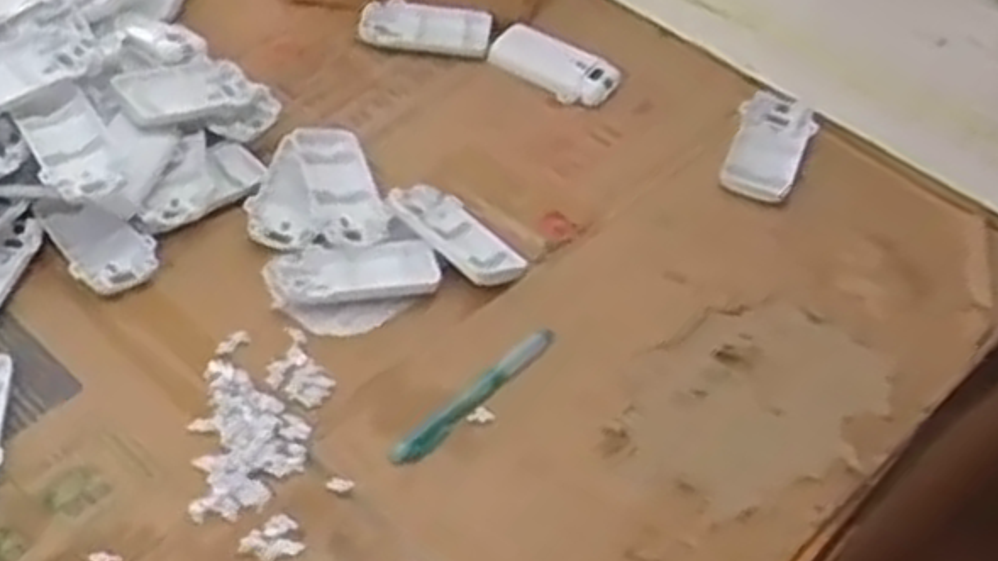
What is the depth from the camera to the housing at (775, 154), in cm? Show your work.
Edge pixels: (787, 96), (750, 199)
True size parallel to the image plane: about 7.6 cm
Apparent size = sqrt((787 - 750)^2 + (199 - 96)^2) = 109 px
Focal length: about 1250 px
Depth = focal length * true size / apparent size = 1250 * 7.6 / 109 = 87.2 cm
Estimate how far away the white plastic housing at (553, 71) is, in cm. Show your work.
Edge pixels: (494, 39), (612, 94)
True size parallel to the image plane: about 9.4 cm
Apparent size = sqrt((612 - 494)^2 + (94 - 39)^2) = 130 px
Depth = focal length * true size / apparent size = 1250 * 9.4 / 130 = 90.4 cm
